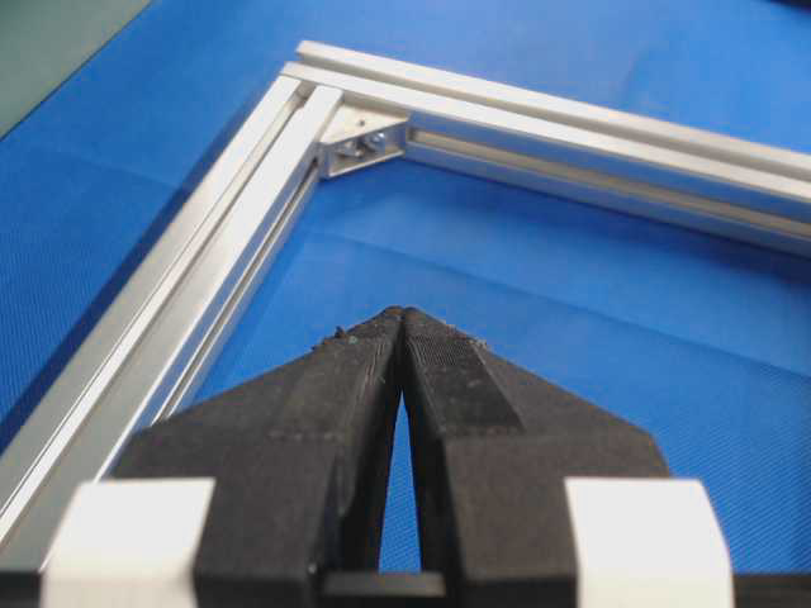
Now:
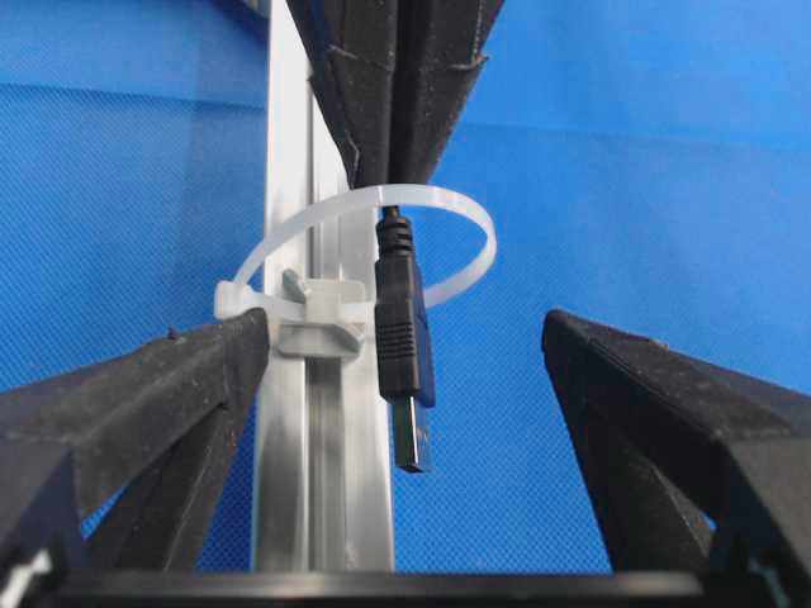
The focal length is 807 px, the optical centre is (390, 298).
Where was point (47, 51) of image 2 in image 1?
[715, 317]
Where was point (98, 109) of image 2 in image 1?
[764, 379]
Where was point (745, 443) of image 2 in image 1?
on the gripper
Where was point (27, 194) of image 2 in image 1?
[716, 444]
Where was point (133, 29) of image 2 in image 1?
[784, 311]
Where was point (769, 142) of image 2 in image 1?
out of view
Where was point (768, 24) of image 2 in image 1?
out of view
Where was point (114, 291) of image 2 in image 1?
[801, 554]
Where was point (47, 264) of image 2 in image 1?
[741, 513]
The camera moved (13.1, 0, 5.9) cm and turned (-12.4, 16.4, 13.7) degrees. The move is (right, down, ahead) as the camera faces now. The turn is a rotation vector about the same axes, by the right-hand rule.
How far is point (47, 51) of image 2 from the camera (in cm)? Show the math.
Same point in image 1: (715, 317)
Lens distortion: small
Without the rotation = (715, 317) rotated by (12.4, -16.4, -13.7) degrees = (450, 97)
Parallax in x = 450 - 47 = 403 px
Pixels from centre = 450 - 390 = 60 px
Depth = (focal length × move right - pixels from centre × move ahead) / parallax = (807 × 13.1 - 60 × 5.9) / 403 = (10571.7 - 354) / 403 = 10217.7 / 403 = 25.4 cm
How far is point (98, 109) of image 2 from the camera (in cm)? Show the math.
Same point in image 1: (764, 379)
Lens distortion: small
Without the rotation = (764, 379) rotated by (12.4, -16.4, -13.7) degrees = (502, 146)
Parallax in x = 502 - 98 = 404 px
Pixels from centre = 502 - 390 = 112 px
Depth = (focal length × move right - pixels from centre × move ahead) / parallax = (807 × 13.1 - 112 × 5.9) / 404 = (10571.7 - 660.8) / 404 = 9910.9 / 404 = 24.5 cm
